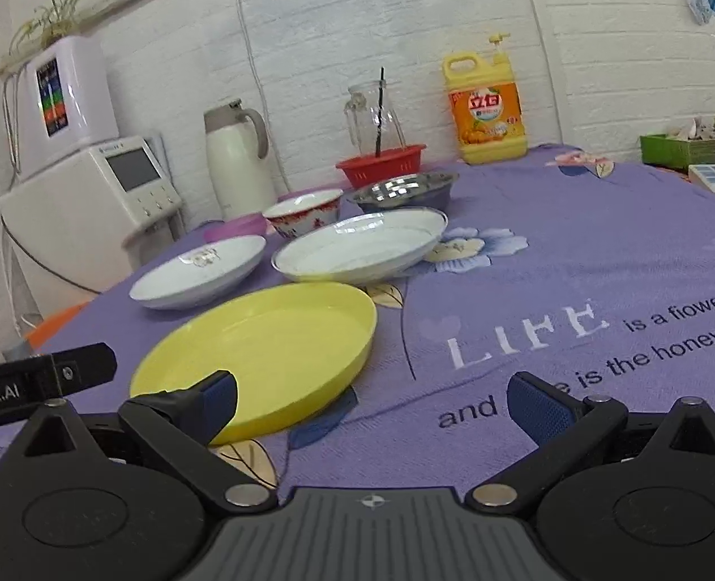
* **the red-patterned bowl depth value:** 50 centimetres.
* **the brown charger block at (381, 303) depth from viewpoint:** No brown charger block visible.
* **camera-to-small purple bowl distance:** 55 centimetres.
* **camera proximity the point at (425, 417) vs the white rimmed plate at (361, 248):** The point at (425, 417).
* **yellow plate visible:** True.
